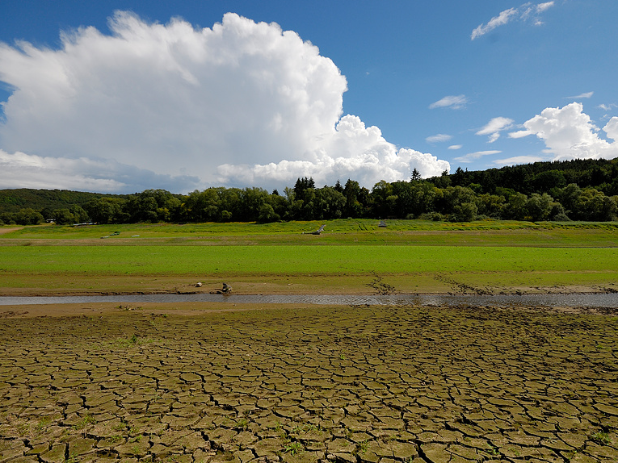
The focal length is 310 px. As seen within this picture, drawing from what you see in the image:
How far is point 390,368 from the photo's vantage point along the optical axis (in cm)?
939

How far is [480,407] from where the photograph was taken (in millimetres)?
7216

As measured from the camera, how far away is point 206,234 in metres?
65.6

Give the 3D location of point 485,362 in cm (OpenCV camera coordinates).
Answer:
(565, 420, 968)

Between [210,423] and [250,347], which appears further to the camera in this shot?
[250,347]

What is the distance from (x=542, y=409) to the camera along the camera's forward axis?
7155mm

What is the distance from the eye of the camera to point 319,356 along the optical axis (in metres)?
10.4

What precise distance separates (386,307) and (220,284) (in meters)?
13.1

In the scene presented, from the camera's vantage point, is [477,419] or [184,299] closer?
[477,419]

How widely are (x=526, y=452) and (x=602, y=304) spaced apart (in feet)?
58.2

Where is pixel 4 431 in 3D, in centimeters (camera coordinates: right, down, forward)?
(-642, 426, 695)

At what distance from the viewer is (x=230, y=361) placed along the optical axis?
33.1 feet

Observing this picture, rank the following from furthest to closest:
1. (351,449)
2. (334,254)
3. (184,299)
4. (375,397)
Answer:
(334,254) → (184,299) → (375,397) → (351,449)

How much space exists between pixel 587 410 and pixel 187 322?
48.1 feet

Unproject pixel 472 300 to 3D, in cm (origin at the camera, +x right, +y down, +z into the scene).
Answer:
(1029, 436, 1906)

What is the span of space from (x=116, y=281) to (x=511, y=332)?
27082mm

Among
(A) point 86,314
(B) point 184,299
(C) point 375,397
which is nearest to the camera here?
(C) point 375,397

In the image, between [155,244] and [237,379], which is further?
[155,244]

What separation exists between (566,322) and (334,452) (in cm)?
1434

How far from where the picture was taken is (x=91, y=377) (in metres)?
9.24

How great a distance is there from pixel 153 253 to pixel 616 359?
141 feet

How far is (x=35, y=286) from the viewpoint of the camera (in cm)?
2444

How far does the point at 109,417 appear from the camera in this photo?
7252mm
